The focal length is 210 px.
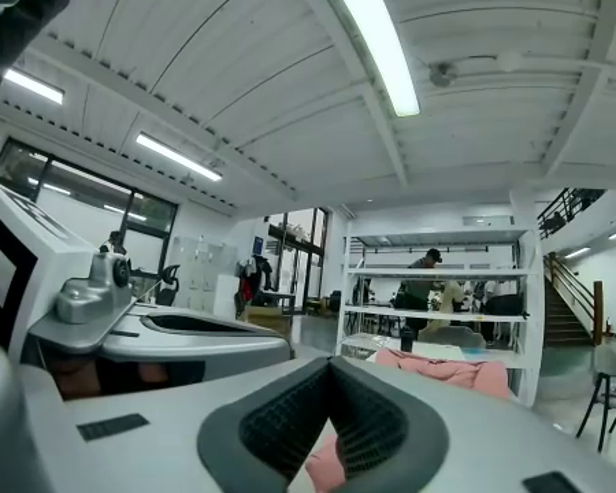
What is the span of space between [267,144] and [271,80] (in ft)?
3.288

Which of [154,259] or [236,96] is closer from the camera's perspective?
[236,96]

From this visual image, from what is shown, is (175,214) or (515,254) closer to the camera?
(515,254)

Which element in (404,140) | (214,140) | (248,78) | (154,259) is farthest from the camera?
(154,259)

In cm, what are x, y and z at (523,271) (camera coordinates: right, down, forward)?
(193.3, 21.2, 128.6)

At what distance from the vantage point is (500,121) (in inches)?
55.50

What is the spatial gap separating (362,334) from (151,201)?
15.253 ft

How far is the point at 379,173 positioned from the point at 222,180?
279.5cm

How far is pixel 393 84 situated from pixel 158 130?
2961 mm

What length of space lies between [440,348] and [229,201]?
4.801 meters

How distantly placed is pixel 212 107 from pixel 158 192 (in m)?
2.701

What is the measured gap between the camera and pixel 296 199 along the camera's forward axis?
3884 mm

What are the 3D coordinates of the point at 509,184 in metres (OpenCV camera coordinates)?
(2.543, -0.844, 1.882)

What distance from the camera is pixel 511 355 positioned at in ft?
4.571

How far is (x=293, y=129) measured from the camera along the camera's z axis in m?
2.293

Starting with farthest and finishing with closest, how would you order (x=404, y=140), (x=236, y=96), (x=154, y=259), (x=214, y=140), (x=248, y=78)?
(x=154, y=259) > (x=214, y=140) > (x=404, y=140) > (x=236, y=96) > (x=248, y=78)

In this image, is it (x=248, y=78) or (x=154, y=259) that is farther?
(x=154, y=259)

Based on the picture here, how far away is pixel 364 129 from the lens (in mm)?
2103

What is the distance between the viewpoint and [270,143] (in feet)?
8.456

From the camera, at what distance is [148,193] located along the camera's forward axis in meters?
3.767

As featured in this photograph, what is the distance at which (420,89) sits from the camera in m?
1.446

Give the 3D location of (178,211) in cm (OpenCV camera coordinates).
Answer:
(-274.6, -74.7, 409.5)

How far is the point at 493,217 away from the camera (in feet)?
17.678
